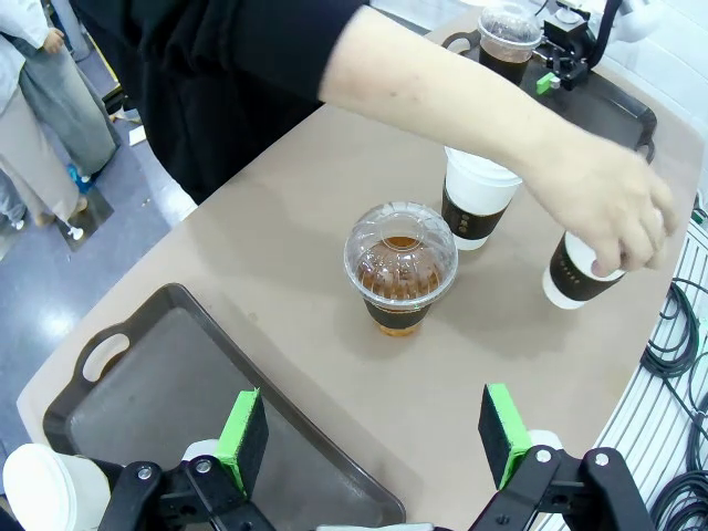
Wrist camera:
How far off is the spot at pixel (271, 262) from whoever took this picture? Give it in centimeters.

Maybe 49.5 centimeters.

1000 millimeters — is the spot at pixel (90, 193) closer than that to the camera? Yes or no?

no

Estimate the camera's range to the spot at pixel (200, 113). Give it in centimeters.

49.0 centimeters.

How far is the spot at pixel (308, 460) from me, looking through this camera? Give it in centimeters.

39.0 centimeters or so.

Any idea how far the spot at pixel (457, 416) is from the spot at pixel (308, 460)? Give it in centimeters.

Best guess: 16.6 centimeters.

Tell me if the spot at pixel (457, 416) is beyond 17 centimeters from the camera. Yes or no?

yes

